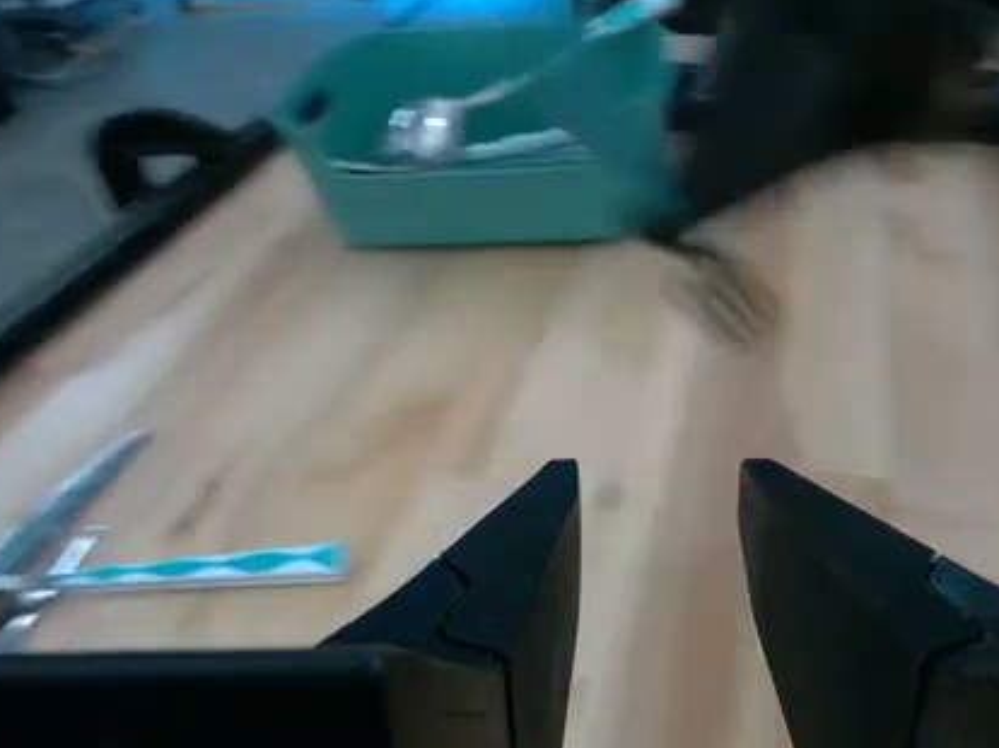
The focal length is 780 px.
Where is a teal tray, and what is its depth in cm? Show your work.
Pixel: (563, 203)
Endpoints: (288, 140), (662, 131)
Size in the image = √((662 - 288)² + (140 - 131)²) = 374 px
Real size ≈ 19.0 cm
Distance = focal length · real size / size in the image = 780 · 19.0 / 374 = 39.6 cm
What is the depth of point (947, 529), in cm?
26.8
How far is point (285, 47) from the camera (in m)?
3.21
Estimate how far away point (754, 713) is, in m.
0.23
